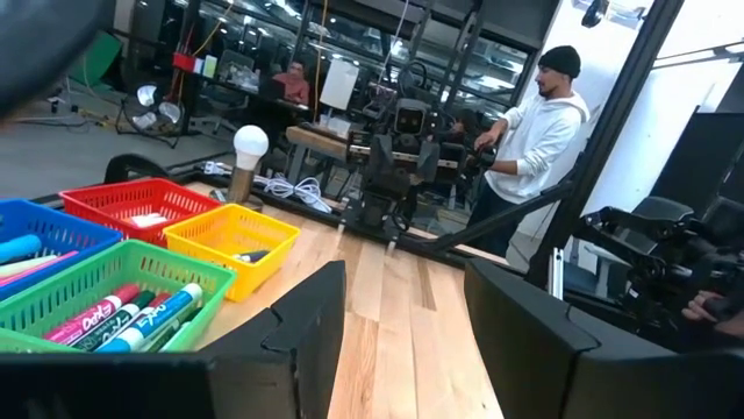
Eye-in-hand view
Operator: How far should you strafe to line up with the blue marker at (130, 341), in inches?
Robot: left by 7.8 in
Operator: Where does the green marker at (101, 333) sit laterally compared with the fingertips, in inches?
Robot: left by 9.0 in
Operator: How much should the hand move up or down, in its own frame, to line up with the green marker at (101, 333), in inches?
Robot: down by 5.3 in
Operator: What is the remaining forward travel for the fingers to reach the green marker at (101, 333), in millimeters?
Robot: 148 mm
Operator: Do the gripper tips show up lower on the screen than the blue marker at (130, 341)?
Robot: no
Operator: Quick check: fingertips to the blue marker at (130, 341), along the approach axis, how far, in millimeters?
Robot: 139 mm
